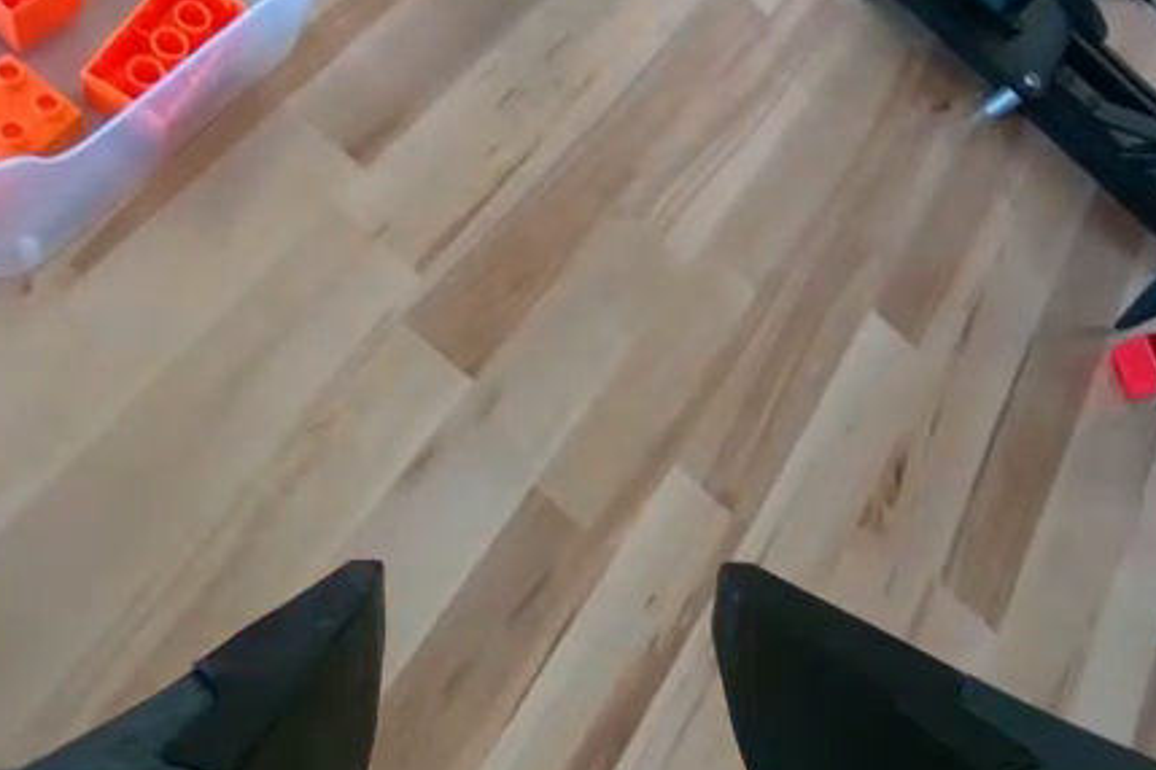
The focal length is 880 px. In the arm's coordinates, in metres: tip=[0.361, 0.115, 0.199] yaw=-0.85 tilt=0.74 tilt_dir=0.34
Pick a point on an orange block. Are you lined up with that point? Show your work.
Orange block: at (9, 119)
Going straight down, the gripper lands at: (323, 699)
Gap right in the picture ≈ -0.123 m
Gap up in the picture ≈ 0.188 m
Picture right, in the arm's axes = (cos(yaw), sin(yaw)) = (cos(-0.85), sin(-0.85)) = (0.660, -0.751)
Picture up, in the arm's axes = (-sin(yaw), cos(yaw)) = (0.751, 0.660)
Move = gap right × picture right + gap up × picture up = -0.123 × (0.660, -0.751) + 0.188 × (0.751, 0.660) = (0.060, 0.216) m
Target = tip + move = (0.361, 0.115) + (0.060, 0.216) = (0.421, 0.331) m
Length of the move = √(0.060² + 0.216²) = 0.224 m
Lined up (within 0.02 m)? 0.224 ≥ 0.02, so no
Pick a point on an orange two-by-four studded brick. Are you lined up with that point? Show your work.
Orange two-by-four studded brick: at (189, 6)
Going straight down, the gripper lands at: (323, 699)
Gap right in the picture ≈ -0.069 m
Gap up in the picture ≈ 0.250 m
Picture right, in the arm's axes = (cos(yaw), sin(yaw)) = (cos(-0.85), sin(-0.85)) = (0.660, -0.751)
Picture up, in the arm's axes = (-sin(yaw), cos(yaw)) = (0.751, 0.660)
Move = gap right × picture right + gap up × picture up = -0.069 × (0.660, -0.751) + 0.250 × (0.751, 0.660) = (0.142, 0.217) m
Target = tip + move = (0.361, 0.115) + (0.142, 0.217) = (0.503, 0.332) m
Length of the move = √(0.142² + 0.217²) = 0.259 m
Lined up (within 0.02 m)? 0.259 ≥ 0.02, so no
